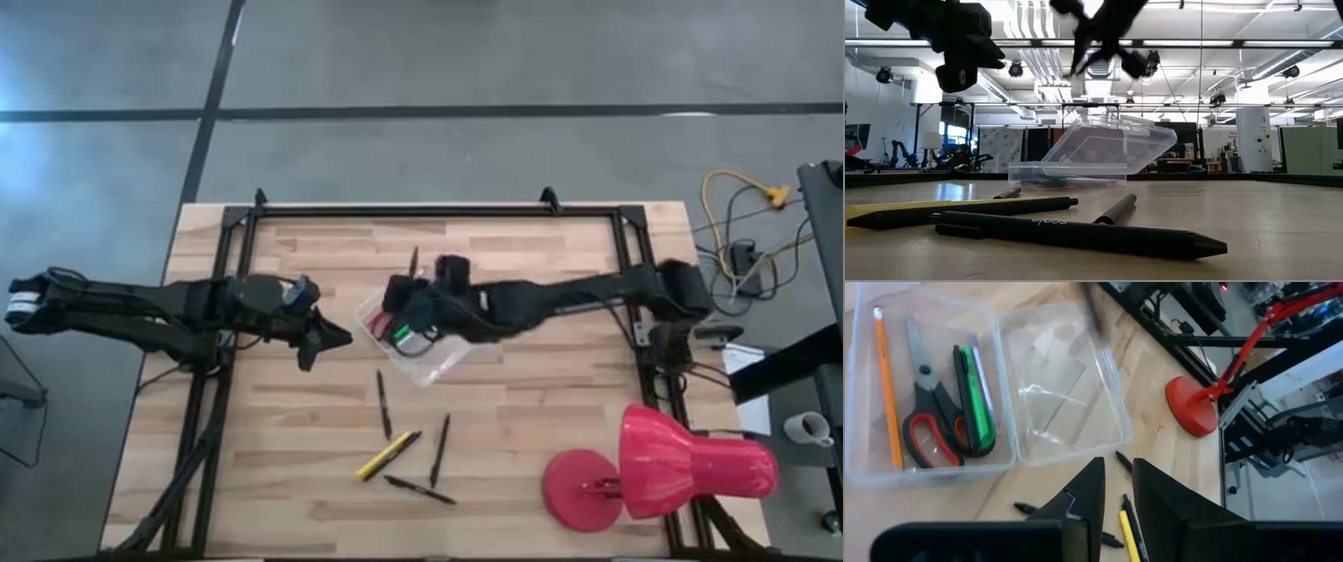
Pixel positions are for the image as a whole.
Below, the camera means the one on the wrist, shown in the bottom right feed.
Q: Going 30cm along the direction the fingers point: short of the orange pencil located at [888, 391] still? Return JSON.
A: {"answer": false}
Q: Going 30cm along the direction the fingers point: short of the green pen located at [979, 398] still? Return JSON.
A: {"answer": false}
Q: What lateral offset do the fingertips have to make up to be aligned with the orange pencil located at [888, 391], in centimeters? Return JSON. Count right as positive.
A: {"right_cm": -20.5}
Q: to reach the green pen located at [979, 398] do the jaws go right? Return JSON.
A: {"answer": false}
